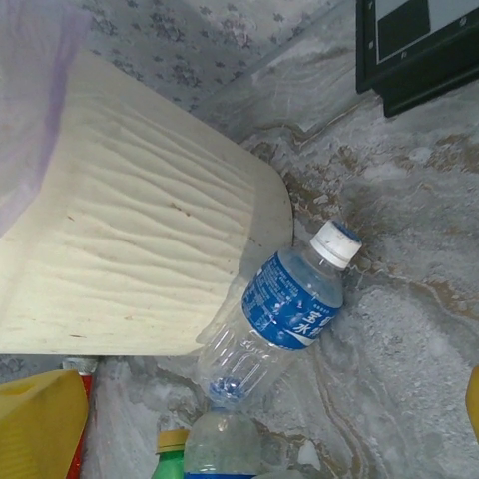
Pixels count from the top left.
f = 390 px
Operator: In an unaltered print of this photo, which half, right or left, should you tell a friend to check for the part of the pink bag seen at (x=15, y=47)?
Robot: left
Operator: If you numbered the green bottle seen at (x=170, y=444) and the blue-labelled bottle seen at (x=292, y=298) from left to right, which would get number 1: the blue-labelled bottle seen at (x=292, y=298) or the green bottle seen at (x=170, y=444)?
Robot: the green bottle
Operator: In top-left-origin pixel coordinates, would checking whether the y of the green bottle seen at (x=170, y=444) exceeds the y of the blue-labelled bottle seen at (x=292, y=298) return true?
Robot: yes
Operator: Name the side of the green bottle seen at (x=170, y=444) where the blue-labelled bottle seen at (x=292, y=298) isn't, left or right.
Robot: left
